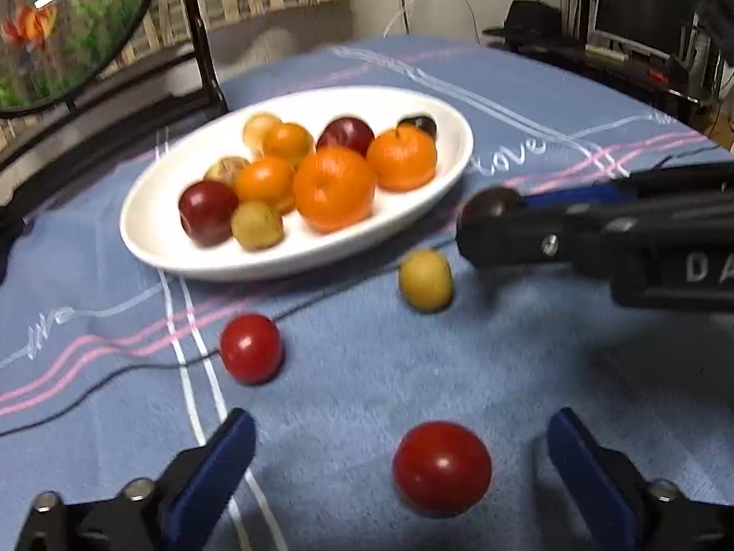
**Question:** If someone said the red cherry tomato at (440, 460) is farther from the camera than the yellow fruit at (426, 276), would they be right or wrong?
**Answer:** wrong

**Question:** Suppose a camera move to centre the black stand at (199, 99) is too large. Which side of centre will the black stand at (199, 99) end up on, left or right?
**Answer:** right

